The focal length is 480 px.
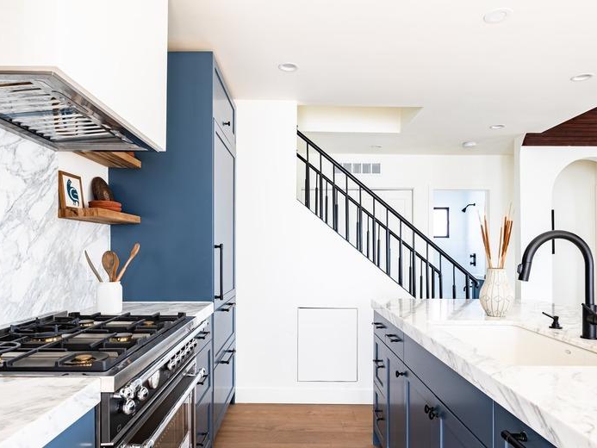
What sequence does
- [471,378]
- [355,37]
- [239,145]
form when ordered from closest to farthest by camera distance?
[471,378], [355,37], [239,145]

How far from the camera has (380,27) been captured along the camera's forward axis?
8.86ft

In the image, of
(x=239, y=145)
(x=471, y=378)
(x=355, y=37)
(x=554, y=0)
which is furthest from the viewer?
(x=239, y=145)

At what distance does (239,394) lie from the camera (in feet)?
13.3

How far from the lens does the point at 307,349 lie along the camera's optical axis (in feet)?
13.6

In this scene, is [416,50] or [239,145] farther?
[239,145]

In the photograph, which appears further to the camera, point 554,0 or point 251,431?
point 251,431

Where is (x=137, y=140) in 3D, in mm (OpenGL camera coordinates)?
(-683, 353, -2042)

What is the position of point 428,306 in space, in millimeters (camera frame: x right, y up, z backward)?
(719, -455, -2665)

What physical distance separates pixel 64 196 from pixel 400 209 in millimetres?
4772

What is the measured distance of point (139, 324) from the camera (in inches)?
76.3

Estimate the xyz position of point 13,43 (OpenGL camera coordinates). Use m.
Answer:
(-0.74, 0.47, -1.24)

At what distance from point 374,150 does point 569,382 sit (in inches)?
208

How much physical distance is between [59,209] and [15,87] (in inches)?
39.5

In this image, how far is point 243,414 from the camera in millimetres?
3763

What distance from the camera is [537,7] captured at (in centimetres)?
246

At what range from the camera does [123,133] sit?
1.92 meters

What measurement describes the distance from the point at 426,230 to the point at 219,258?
3841 mm

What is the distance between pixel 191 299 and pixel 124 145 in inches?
46.5

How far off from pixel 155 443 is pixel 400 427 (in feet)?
4.11

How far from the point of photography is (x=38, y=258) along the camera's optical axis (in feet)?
6.98

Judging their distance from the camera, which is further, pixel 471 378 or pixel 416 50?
pixel 416 50

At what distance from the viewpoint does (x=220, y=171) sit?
330cm
